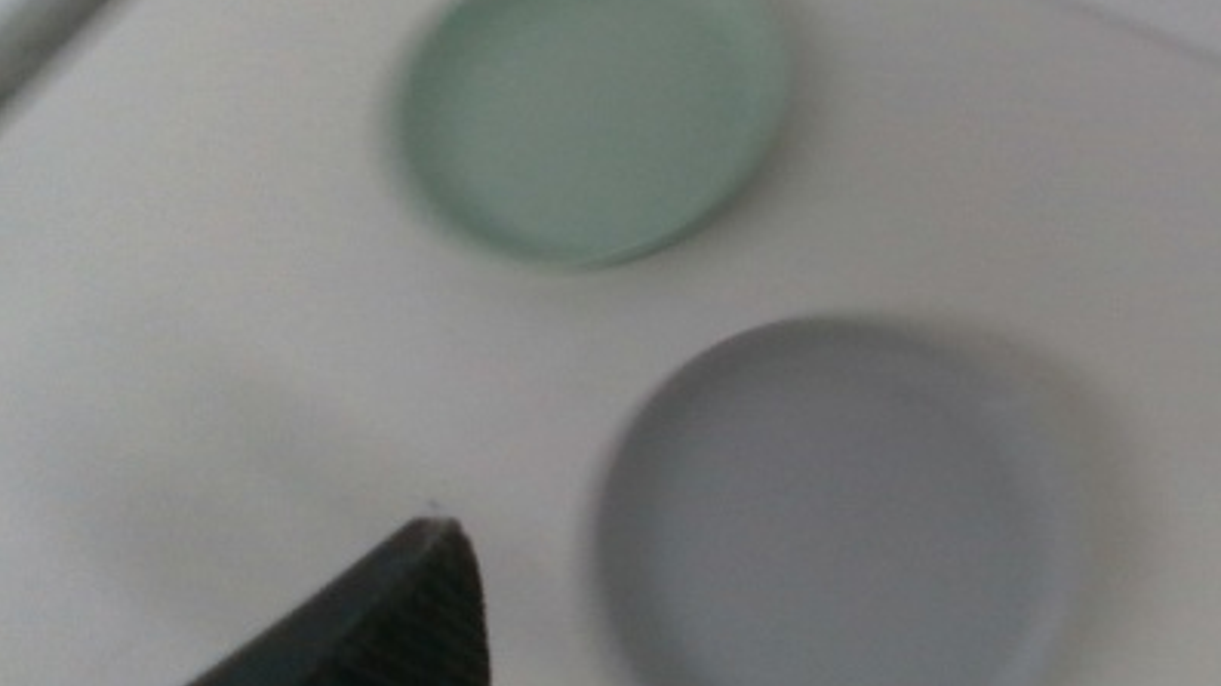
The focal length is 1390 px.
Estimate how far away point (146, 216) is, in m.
0.658
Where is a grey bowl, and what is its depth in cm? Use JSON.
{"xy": [835, 533], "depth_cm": 52.7}
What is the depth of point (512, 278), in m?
0.614
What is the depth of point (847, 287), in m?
0.590
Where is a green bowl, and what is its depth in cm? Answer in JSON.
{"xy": [595, 99], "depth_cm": 66.0}
